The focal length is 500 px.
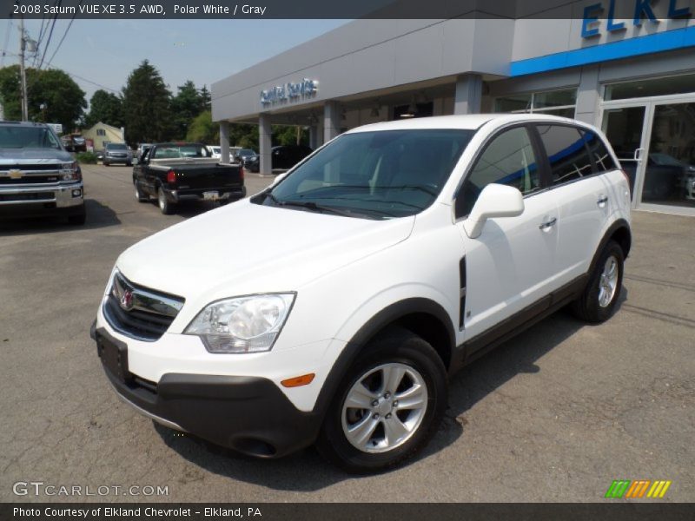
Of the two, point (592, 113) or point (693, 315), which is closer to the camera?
point (693, 315)

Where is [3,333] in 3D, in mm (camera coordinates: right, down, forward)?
(-3066, 646, 4410)

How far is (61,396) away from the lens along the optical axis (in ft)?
10.9

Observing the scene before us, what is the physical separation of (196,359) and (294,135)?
50128 millimetres

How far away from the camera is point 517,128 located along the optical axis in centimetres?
347

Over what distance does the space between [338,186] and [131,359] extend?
1.75 meters

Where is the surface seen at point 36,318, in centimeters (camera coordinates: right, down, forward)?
(-301, 56, 479)

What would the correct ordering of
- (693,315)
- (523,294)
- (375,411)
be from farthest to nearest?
(693,315) > (523,294) > (375,411)

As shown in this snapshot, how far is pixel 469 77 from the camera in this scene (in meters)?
13.4

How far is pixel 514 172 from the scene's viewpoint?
11.0ft

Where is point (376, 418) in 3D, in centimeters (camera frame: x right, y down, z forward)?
(15, 79, 247)

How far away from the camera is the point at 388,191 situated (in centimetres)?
310

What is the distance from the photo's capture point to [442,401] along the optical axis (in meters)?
2.67

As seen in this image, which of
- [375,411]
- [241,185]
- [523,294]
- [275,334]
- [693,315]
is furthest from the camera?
[241,185]

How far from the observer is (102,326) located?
2611 millimetres

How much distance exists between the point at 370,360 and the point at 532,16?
13.5m

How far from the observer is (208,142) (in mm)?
64250

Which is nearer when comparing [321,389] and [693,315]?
[321,389]

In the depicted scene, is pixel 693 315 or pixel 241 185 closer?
pixel 693 315

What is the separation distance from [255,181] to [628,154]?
14809 millimetres

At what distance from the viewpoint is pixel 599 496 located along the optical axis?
236 cm

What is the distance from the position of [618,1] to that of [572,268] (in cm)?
1017

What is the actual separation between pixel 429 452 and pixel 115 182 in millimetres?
22506
